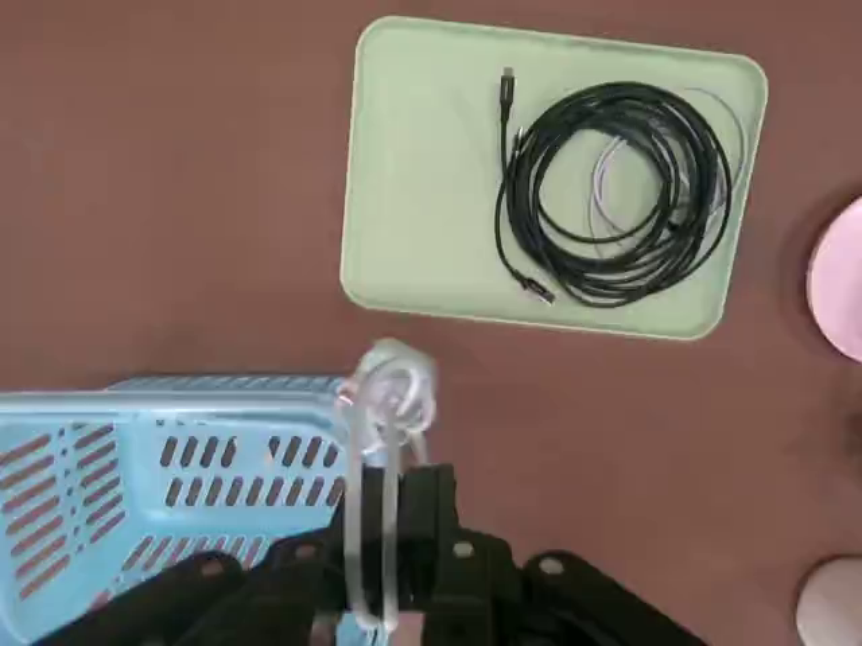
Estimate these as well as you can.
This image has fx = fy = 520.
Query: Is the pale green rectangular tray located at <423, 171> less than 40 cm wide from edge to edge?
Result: yep
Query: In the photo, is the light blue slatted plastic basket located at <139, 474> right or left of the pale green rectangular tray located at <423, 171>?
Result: left
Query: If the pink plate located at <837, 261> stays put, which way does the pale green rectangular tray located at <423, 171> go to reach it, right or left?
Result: right
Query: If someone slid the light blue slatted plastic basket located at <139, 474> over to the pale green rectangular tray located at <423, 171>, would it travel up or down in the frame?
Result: up
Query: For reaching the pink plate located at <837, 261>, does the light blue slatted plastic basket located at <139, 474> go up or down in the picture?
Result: up
